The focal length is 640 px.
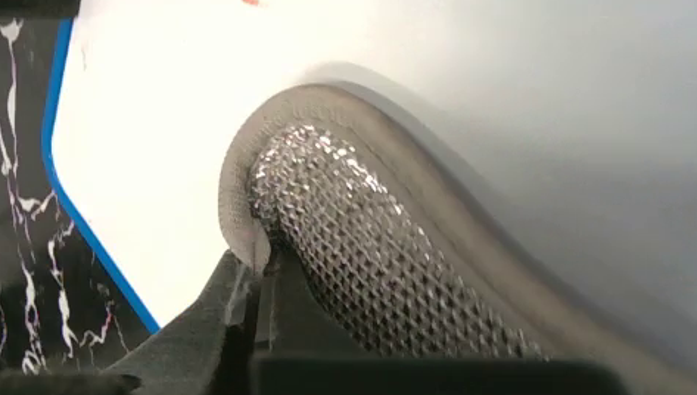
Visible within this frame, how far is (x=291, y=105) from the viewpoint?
13.2 centimetres

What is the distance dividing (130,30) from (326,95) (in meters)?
0.076

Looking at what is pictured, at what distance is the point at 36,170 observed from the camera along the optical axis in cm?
24.7

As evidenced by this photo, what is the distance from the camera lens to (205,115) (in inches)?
6.39

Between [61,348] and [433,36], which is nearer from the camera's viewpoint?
[433,36]

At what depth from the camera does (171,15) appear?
0.160 meters

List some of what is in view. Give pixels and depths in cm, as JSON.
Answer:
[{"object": "whiteboard", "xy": [553, 5], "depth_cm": 10.1}]

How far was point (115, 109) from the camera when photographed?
190 millimetres

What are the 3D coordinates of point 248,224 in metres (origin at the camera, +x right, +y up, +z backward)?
(-0.022, -0.006, -0.139)

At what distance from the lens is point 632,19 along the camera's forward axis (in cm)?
9.5

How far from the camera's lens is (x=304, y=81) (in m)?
0.137

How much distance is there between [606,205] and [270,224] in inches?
2.63

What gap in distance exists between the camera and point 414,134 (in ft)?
0.405

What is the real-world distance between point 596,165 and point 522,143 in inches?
0.49

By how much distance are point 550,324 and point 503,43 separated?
48 millimetres

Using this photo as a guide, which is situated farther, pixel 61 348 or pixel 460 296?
pixel 61 348

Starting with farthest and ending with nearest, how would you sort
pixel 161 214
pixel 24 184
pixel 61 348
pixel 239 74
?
pixel 61 348
pixel 24 184
pixel 161 214
pixel 239 74

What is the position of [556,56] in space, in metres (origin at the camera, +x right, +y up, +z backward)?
(0.032, 0.022, -0.103)
